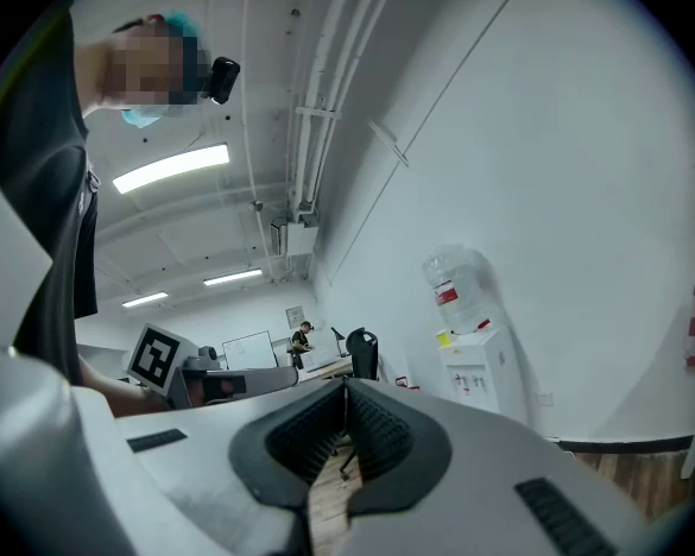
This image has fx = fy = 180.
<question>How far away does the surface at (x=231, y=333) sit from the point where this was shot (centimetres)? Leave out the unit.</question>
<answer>385.4</answer>
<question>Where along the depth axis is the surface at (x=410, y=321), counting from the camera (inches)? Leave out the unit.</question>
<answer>60.1</answer>
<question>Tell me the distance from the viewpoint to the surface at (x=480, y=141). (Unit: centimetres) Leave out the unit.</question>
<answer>67.2</answer>
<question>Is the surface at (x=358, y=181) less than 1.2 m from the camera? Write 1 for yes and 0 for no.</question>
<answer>0</answer>
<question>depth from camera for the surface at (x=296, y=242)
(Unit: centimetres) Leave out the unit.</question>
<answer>308.2</answer>
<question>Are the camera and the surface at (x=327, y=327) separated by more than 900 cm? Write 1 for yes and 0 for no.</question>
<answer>0</answer>
